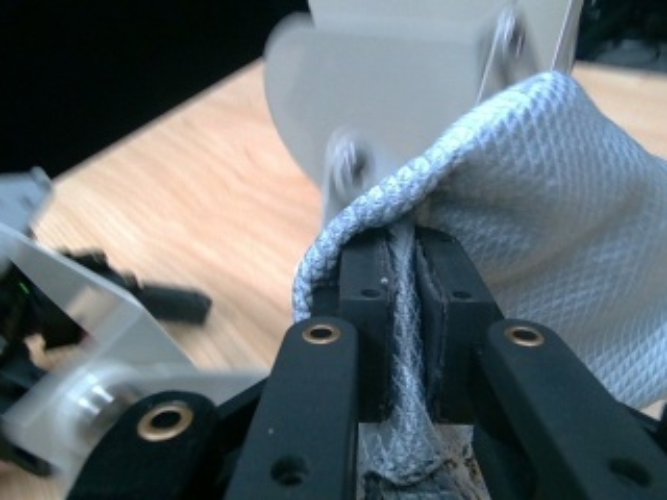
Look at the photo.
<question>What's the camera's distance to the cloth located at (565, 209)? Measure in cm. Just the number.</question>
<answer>9.7</answer>
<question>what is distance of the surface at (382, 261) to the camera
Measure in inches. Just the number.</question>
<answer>3.5</answer>
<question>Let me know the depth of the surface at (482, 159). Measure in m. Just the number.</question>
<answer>0.091</answer>
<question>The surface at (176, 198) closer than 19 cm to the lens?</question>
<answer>nope</answer>
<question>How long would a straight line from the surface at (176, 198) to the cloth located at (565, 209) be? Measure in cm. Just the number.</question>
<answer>34.6</answer>
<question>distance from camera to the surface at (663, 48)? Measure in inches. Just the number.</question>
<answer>58.4</answer>
